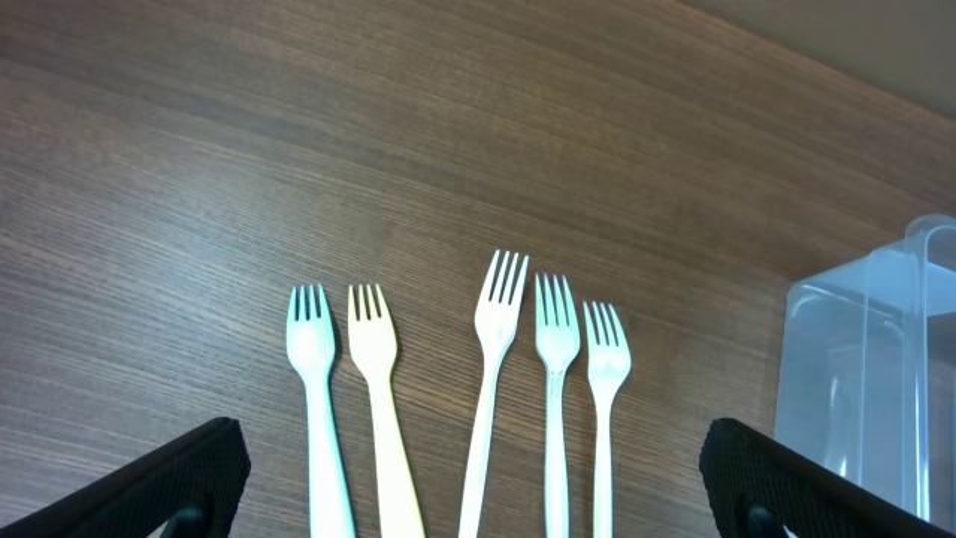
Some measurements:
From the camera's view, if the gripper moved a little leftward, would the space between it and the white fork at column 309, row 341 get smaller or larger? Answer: smaller
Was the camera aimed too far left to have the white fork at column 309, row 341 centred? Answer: no
